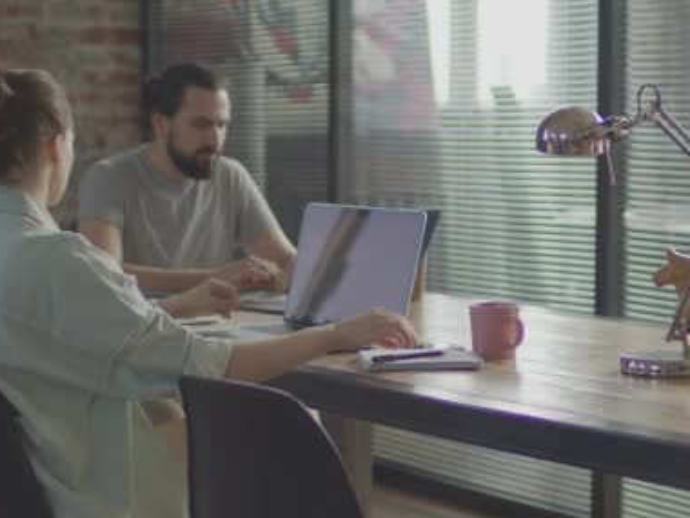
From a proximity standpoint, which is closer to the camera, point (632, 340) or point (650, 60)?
point (632, 340)

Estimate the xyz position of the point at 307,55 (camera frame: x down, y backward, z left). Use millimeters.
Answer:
(-697, -5383, 128)

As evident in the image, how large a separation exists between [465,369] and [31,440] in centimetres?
75

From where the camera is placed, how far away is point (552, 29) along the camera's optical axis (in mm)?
4488

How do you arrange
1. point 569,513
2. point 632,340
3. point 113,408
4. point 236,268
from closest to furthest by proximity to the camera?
1. point 113,408
2. point 632,340
3. point 236,268
4. point 569,513

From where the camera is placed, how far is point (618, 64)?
4270 millimetres

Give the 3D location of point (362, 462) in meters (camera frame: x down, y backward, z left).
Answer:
(0.45, -3.49, -0.04)

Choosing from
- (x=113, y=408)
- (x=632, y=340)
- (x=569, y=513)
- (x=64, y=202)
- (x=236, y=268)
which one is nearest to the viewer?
(x=113, y=408)

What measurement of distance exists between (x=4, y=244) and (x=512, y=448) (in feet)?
2.80

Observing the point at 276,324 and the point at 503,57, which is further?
the point at 503,57

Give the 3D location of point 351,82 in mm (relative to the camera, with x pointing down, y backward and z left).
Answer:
(-586, -5223, -21)

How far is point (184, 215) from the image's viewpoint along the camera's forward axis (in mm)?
4512

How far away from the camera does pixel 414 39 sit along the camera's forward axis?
495 cm

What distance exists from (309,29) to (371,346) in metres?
2.81

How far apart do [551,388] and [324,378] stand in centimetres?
40

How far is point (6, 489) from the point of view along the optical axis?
2.48 metres

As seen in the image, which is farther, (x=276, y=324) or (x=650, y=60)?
(x=650, y=60)

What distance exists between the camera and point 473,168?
478 cm

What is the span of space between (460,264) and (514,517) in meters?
0.80

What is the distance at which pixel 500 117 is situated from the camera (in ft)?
15.3

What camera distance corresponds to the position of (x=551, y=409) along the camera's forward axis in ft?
7.62

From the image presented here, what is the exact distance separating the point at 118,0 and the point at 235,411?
4.38 m

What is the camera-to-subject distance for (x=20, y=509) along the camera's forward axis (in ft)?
8.16
